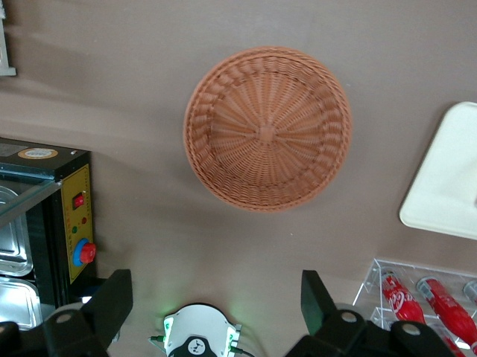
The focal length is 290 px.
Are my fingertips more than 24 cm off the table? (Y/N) Y
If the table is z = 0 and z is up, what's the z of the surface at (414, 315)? 12.9 cm
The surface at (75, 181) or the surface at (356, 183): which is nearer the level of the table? the surface at (356, 183)
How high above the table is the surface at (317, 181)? 4.3 cm
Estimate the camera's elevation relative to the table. 55.6 cm
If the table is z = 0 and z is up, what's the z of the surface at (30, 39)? 0.0 cm
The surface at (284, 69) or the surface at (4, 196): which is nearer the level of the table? the surface at (284, 69)
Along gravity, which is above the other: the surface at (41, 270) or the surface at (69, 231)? the surface at (41, 270)
